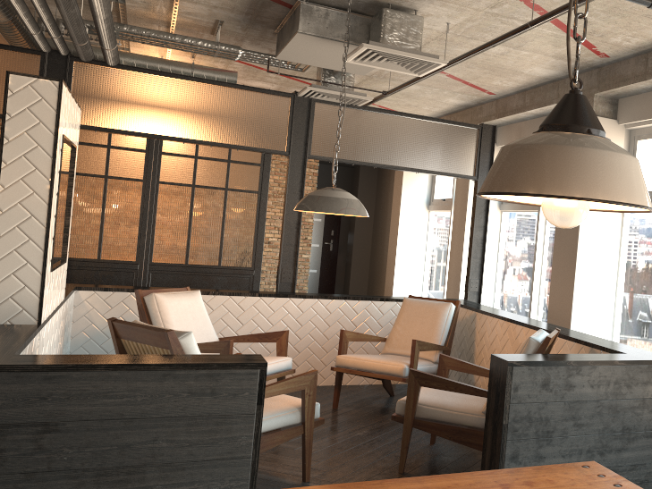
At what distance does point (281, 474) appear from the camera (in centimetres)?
471

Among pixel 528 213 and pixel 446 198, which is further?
pixel 446 198

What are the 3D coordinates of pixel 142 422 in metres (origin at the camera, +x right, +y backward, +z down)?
(-0.72, -3.60, 0.75)

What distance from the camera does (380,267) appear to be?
1391 centimetres

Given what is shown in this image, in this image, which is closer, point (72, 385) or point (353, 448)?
point (72, 385)

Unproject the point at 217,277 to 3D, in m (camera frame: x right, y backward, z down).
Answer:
(-1.07, -8.87, 0.35)

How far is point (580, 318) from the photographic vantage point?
21.0ft

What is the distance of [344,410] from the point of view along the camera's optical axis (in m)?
6.30

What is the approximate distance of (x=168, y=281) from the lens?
879cm

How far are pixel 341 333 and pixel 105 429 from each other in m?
2.97

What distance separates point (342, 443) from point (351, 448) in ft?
0.41

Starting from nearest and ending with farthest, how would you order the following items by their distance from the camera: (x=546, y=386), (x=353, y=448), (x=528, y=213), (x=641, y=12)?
1. (x=546, y=386)
2. (x=641, y=12)
3. (x=353, y=448)
4. (x=528, y=213)

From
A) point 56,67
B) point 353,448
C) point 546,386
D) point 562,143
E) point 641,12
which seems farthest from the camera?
point 56,67

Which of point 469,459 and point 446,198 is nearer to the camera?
point 469,459

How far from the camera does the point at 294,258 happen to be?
7951mm

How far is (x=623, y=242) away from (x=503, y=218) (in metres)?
2.78

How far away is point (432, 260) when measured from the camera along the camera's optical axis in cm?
1170

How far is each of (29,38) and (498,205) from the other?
15.9ft

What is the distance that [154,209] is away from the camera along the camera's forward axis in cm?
872

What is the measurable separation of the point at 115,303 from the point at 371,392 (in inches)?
84.9

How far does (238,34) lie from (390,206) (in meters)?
6.64

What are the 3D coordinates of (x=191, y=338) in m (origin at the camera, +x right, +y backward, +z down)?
(-0.62, -4.16, 0.47)

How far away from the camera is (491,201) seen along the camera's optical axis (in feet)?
30.1
